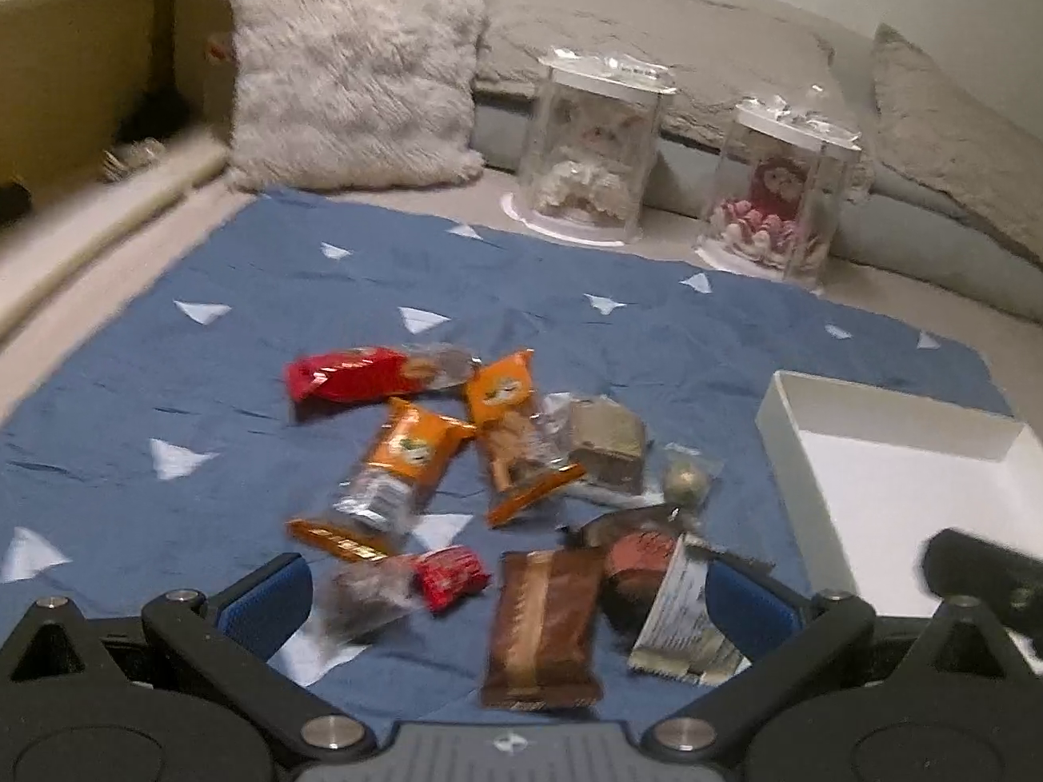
<question>What width must the gripper clear to close on the brown packet located at (543,624)? Roughly is fine. Spell it out.</question>
<answer>Five centimetres.</answer>
<question>Looking at this photo, is the fluffy white cushion located at (357,33) or the shallow white box located at (877,469) farther from where the picture was taken?</question>
<answer>The fluffy white cushion.</answer>
<question>What's the camera's distance to the brown packet located at (543,624)? Roughly is fine. Spell it out.</question>
<answer>Twenty-six centimetres.</answer>
